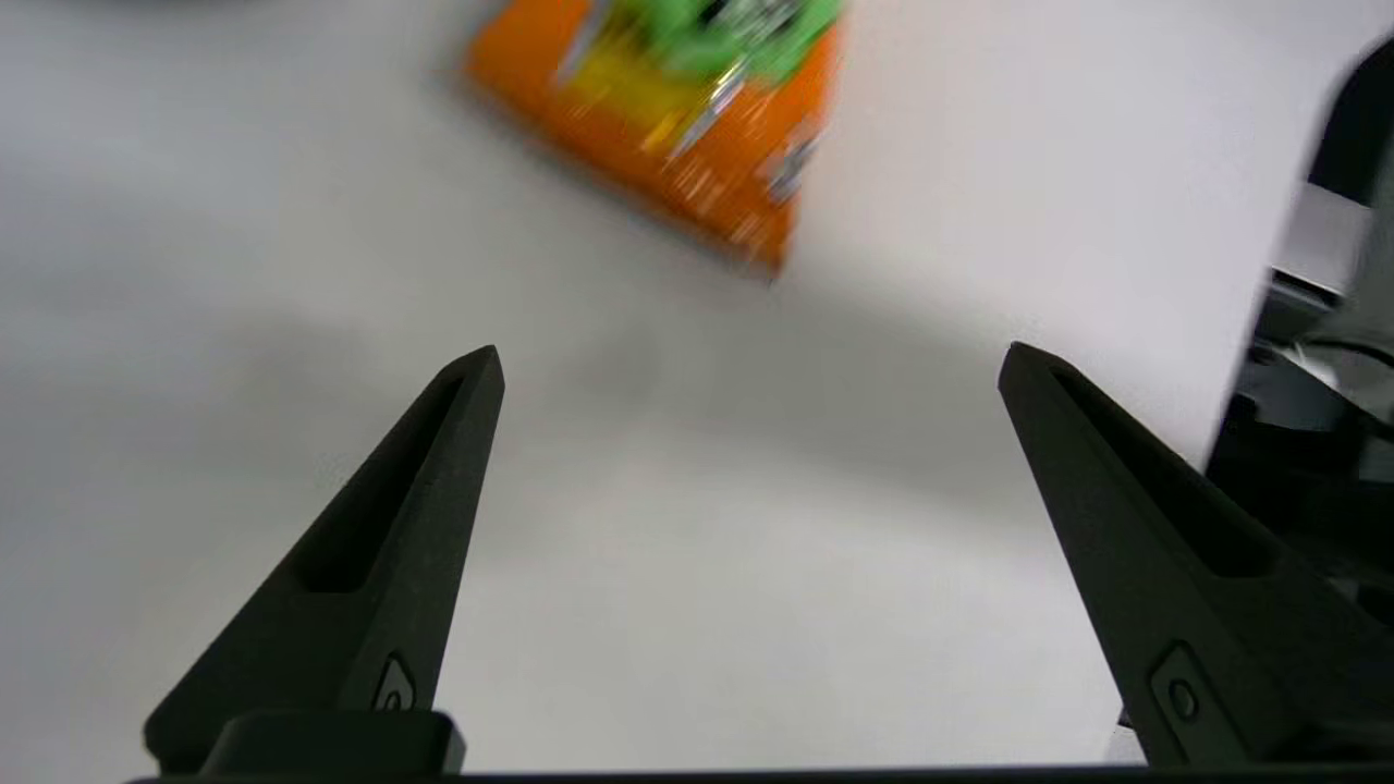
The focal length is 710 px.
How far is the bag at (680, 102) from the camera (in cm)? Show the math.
Actual size ≈ 10.7 cm
Edge pixels: (472, 43), (815, 141)
Apparent size = √((815 − 472)² + (141 − 43)²) = 357 px
Depth = focal length × actual size ÷ apparent size = 710 × 10.7 ÷ 357 = 21.3 cm
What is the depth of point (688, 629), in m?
0.234
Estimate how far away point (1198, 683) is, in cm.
7.5
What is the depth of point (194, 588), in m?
0.214
